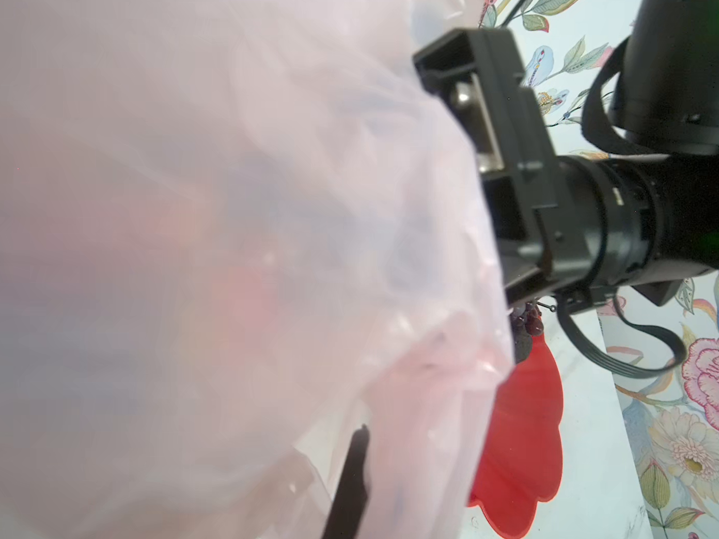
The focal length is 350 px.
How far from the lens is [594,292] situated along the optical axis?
0.133 metres

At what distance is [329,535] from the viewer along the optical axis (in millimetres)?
65

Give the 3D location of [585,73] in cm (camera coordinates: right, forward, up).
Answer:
(38.5, 56.3, 31.3)

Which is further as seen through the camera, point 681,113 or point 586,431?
point 586,431

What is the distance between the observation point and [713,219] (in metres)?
0.131

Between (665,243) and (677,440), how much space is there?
0.713 m

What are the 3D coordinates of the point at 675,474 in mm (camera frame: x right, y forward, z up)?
(552, 596, -334)

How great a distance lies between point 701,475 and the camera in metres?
0.571

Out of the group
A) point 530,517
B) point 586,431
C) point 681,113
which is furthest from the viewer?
point 586,431

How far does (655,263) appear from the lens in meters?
0.131

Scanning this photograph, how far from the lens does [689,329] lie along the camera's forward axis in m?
0.618

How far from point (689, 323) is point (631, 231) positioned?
717 millimetres

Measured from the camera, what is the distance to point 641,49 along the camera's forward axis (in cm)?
11.7

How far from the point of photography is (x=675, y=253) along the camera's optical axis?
0.427 ft

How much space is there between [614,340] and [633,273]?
2.383 ft

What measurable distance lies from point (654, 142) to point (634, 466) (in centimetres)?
67.9

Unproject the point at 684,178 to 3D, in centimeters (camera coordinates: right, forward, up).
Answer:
(13.1, 13.3, 3.4)

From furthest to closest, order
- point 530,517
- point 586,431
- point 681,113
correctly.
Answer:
point 586,431, point 530,517, point 681,113

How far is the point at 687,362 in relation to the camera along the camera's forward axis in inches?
24.06

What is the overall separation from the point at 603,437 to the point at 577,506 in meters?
0.148

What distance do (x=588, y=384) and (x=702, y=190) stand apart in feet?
1.760
